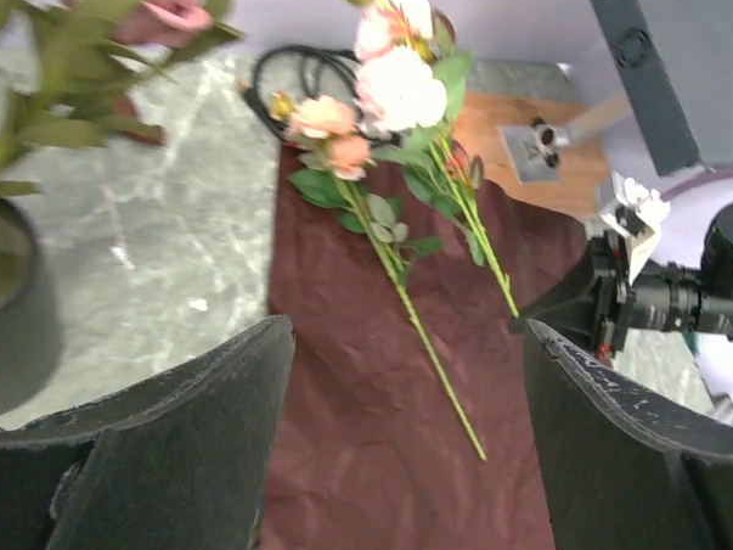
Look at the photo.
**Question:** With focus locked on the pink rose @ (323,118), does the flower @ (401,97) sit in front of the focus or behind the focus?
**Answer:** in front of the focus

**Question:** If depth is the z coordinate along the optical axis, pointing away from the lens, is the depth of the pink rose @ (323,118) higher than that of the flower @ (401,97)?
**Answer:** yes

